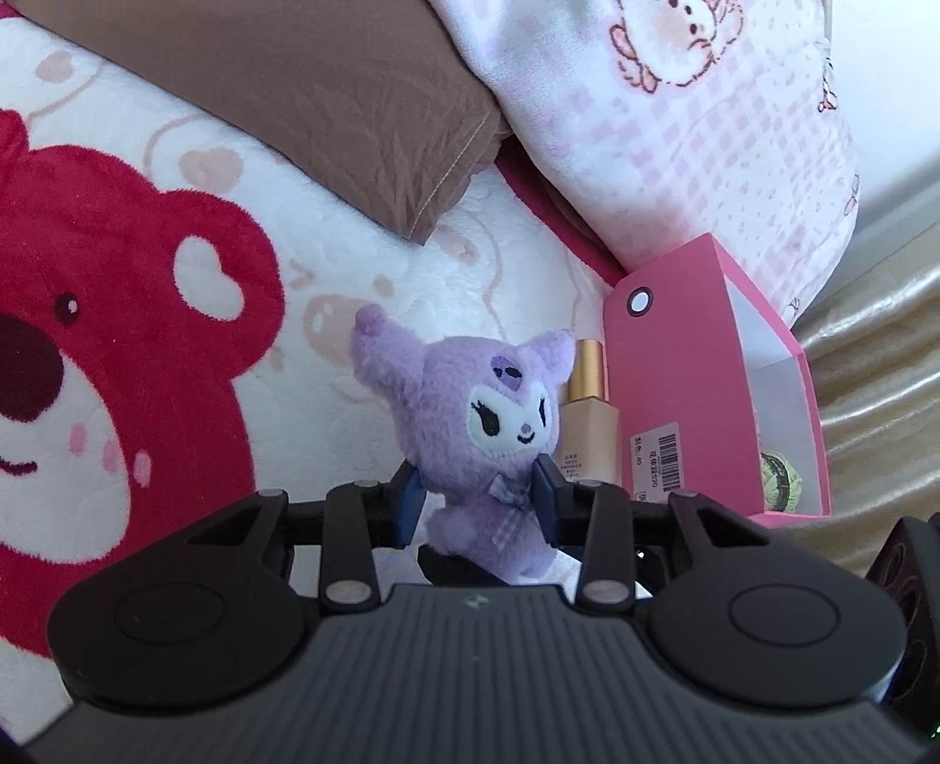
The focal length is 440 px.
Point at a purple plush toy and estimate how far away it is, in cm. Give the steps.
Position in the image: (474, 404)
Edge pixels: (442, 553), (463, 336)
Size in the image = sqrt((463 - 442)^2 + (553 - 336)^2) = 218 px
Real size: about 7.5 cm
Distance = focal length * real size / size in the image = 440 * 7.5 / 218 = 15.1 cm
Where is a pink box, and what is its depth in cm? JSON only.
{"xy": [706, 369], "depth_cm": 25.4}
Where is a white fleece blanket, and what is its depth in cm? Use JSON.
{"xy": [677, 120], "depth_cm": 23.9}
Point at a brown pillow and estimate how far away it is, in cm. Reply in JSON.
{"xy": [363, 91], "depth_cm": 18.9}
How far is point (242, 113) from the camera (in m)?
0.18
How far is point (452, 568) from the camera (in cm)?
13.9
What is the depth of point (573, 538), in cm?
10.0
